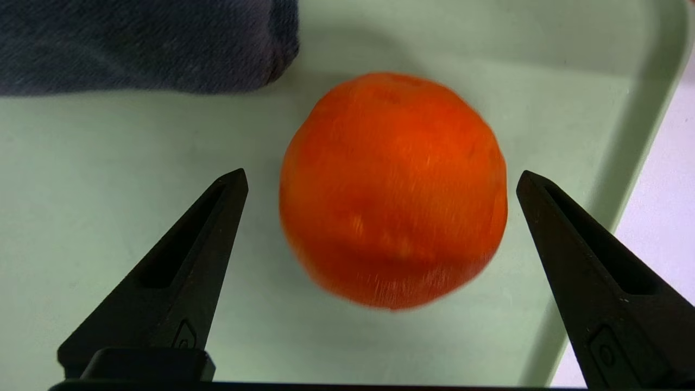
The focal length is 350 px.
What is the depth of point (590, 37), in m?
0.139
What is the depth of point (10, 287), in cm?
17.2
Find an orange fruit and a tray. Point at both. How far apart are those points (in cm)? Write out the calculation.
Orange fruit: pixel (394, 172), depth ≈ 8.2 cm
Tray: pixel (563, 67), depth ≈ 14.3 cm
Gap in the image plane ≈ 9.1 cm
Depth gap = 14.3 - 8.2 = 6.1 cm
Total distance = sqrt(gap in the image plane^2 + depth gap^2) = sqrt(9.1^2 + 6.1^2) = 11.0 cm
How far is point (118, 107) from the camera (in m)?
0.144
